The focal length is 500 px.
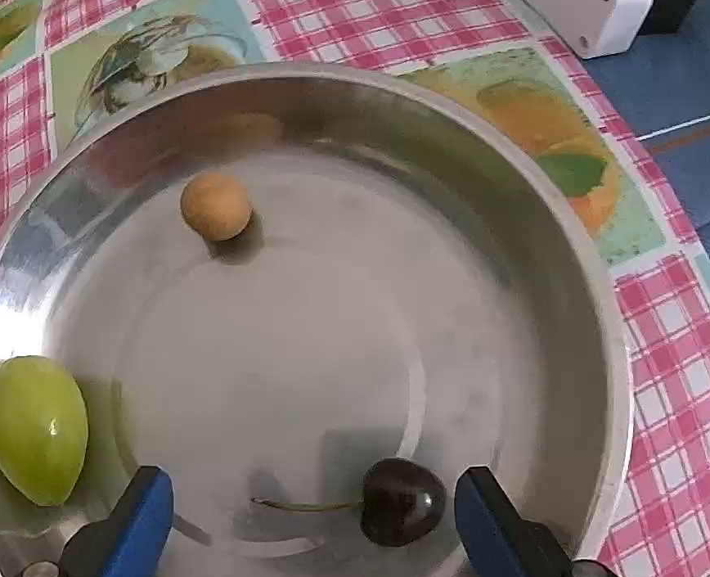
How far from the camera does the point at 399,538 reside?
132mm

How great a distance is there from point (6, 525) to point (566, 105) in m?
0.28

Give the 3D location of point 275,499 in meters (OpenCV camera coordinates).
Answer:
(-0.026, 0.069, 0.152)

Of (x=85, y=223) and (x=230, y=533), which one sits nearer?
(x=230, y=533)

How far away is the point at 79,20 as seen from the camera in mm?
240

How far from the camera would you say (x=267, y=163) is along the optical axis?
0.621 feet

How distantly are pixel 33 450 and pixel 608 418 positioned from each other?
0.18m

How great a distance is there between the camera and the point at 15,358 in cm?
14.4

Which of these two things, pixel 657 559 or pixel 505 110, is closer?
pixel 657 559

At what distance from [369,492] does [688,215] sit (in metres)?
0.17

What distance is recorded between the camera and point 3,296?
0.16 m

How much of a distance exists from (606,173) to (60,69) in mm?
280

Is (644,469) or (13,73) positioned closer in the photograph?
(644,469)

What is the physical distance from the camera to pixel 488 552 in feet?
0.29

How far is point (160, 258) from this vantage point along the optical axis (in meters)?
0.18

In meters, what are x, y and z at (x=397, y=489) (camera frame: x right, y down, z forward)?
(0.013, 0.057, 0.134)

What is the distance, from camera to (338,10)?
0.23 metres

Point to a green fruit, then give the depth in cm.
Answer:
(35, 428), 13.3 cm

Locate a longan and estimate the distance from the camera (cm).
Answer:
[213,206], 16.6 cm
